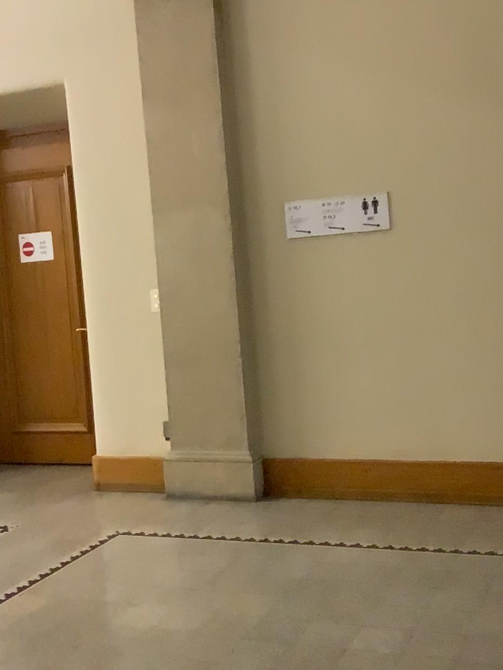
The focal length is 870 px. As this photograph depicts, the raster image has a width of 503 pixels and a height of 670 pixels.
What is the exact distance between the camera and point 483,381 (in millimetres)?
4665

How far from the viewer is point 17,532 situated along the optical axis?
4.87 metres

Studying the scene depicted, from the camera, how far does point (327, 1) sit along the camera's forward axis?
15.7ft

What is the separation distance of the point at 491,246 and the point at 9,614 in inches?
115

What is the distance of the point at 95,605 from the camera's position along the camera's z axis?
12.3ft

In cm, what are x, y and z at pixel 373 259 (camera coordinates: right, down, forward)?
(69, -43, 486)

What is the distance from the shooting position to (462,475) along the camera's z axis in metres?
4.74

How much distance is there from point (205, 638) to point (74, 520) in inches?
73.5

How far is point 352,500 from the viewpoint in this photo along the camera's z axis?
4926mm

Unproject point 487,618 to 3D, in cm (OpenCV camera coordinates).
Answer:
(88, 105, 327)

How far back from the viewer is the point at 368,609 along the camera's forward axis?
11.4ft

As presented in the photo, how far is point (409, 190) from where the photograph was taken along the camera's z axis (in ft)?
15.5

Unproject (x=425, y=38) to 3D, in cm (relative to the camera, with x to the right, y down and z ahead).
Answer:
(95, -161, 457)

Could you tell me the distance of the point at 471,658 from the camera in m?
2.97

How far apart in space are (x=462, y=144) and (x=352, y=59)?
2.64ft
